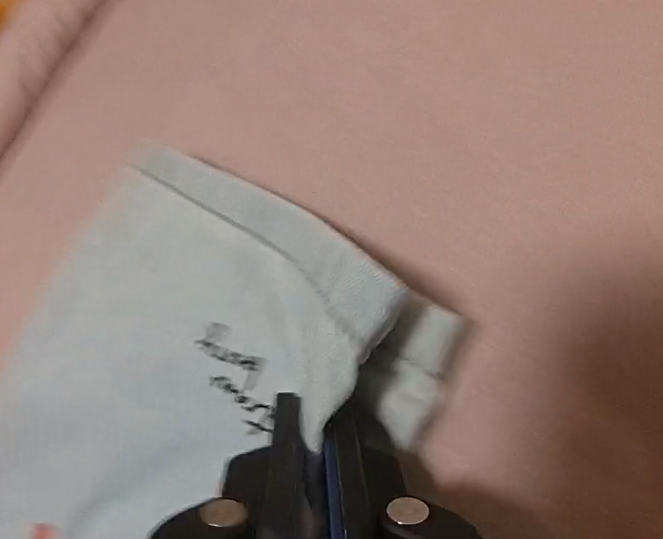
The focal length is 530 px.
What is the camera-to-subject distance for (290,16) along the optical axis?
0.170 meters

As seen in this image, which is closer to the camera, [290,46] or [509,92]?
[509,92]

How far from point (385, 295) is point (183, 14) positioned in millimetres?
193

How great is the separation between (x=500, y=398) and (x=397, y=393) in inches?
0.86

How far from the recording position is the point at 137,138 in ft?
0.669

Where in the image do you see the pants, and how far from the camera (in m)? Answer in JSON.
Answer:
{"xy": [157, 337], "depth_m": 0.145}

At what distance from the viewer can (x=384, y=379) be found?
108mm

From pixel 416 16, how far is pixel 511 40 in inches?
1.28

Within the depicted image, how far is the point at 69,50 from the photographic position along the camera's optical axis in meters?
0.342

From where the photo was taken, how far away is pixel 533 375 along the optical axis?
0.091 meters

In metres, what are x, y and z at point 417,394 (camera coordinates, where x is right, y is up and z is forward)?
(0.017, -0.025, 0.103)

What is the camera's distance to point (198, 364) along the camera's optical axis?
13.3cm

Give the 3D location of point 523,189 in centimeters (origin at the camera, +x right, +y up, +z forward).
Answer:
(4.0, 1.6, 10.4)

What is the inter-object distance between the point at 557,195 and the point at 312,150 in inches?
2.71

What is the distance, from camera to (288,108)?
15.4cm

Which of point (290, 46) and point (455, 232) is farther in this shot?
point (290, 46)

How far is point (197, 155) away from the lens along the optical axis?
0.172 metres

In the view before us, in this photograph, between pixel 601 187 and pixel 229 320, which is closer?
pixel 601 187
